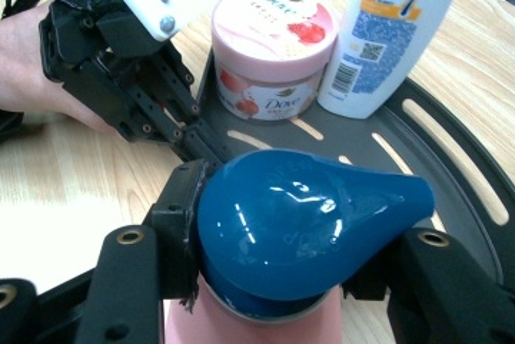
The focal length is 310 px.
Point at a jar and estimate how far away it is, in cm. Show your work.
Position in the image: (272, 49)
Endpoints: (215, 60), (328, 60)
Span in the image = 328 - 215 = 113 px
True span ≈ 8.4 cm
Distance from the camera = focal length · true span / span in the image = 310 · 8.4 / 113 = 23.0 cm
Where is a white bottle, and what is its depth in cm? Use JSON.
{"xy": [376, 58], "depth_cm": 21.7}
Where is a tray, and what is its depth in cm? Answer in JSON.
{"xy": [472, 155], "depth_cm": 21.9}
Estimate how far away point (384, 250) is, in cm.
7.9
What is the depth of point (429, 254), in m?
0.07
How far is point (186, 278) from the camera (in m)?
0.08
